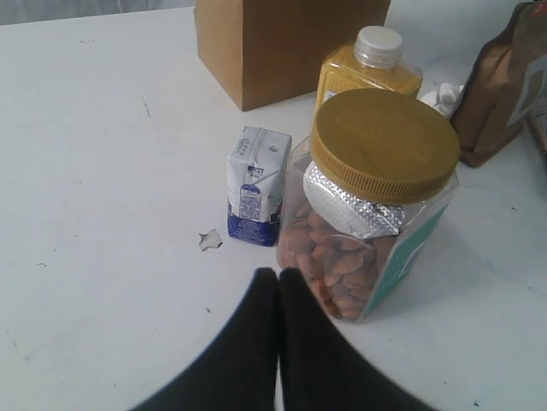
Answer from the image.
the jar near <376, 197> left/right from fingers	right 5.9 cm
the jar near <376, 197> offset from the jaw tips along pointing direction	12.6 cm
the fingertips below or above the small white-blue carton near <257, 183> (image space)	below
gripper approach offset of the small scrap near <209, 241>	24.0 cm
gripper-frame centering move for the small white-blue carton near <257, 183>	left 1.3 cm; down 4.1 cm
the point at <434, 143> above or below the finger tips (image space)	above
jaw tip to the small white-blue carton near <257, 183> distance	21.0 cm
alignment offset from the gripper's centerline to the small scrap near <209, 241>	left 5.9 cm; down 10.9 cm
